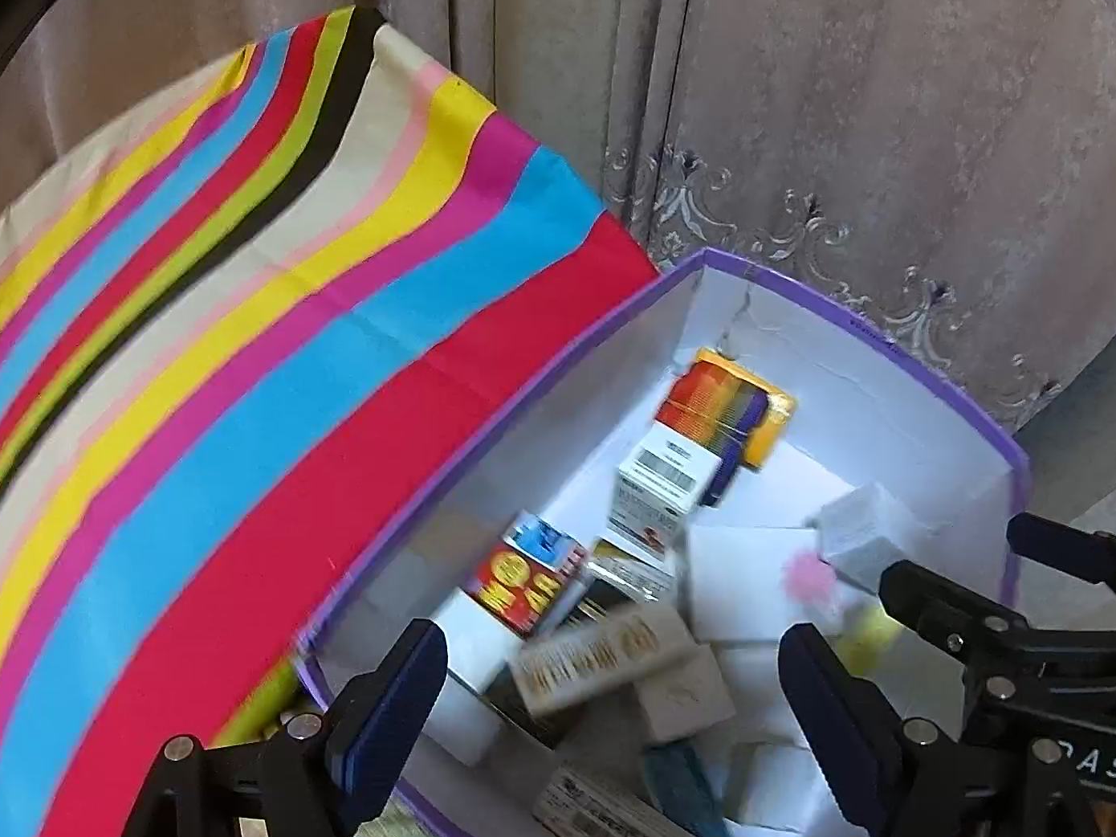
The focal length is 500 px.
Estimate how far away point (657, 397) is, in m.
0.336
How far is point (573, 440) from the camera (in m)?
0.269
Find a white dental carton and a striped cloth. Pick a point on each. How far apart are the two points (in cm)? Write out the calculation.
White dental carton: at (598, 658), depth ~ 21.0 cm
Striped cloth: at (217, 385), depth ~ 20.3 cm
Offset in the image plane ~ 24.8 cm
Depth offset = 21.0 - 20.3 = 0.7 cm
Straight-line distance = sqrt(offset in the image plane**2 + depth offset**2) = sqrt(24.8**2 + 0.7**2) = 24.8 cm
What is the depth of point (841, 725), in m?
0.075
